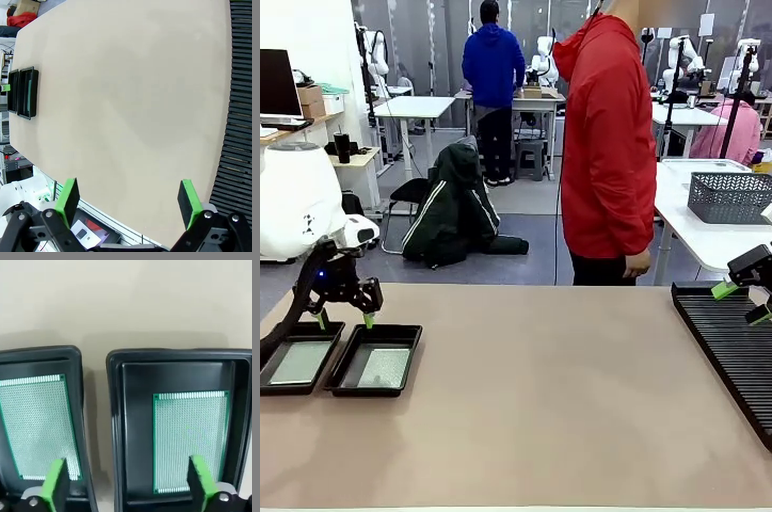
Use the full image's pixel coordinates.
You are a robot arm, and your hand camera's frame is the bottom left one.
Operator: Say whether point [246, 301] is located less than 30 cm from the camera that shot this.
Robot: yes
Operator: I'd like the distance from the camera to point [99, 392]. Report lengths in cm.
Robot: Maybe 22.9 cm.
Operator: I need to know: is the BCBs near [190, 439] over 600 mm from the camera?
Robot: no
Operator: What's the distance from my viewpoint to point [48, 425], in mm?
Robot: Its depth is about 233 mm.
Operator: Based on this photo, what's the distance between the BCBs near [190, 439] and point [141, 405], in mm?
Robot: About 66 mm apart.
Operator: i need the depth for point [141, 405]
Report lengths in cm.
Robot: Roughly 23.2 cm from the viewpoint.
